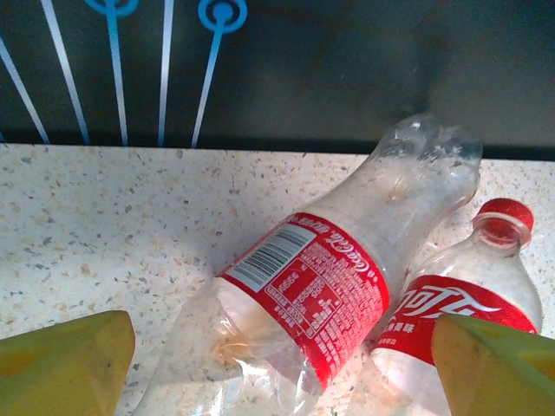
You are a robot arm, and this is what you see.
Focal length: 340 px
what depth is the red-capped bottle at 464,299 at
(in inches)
about 6.0 in

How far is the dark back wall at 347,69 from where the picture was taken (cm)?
about 15.7 cm

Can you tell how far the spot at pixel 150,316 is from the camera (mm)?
about 155 mm

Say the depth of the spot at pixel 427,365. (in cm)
about 14.2 cm

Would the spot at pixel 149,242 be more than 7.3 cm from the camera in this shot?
yes

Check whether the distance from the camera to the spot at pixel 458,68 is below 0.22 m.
yes

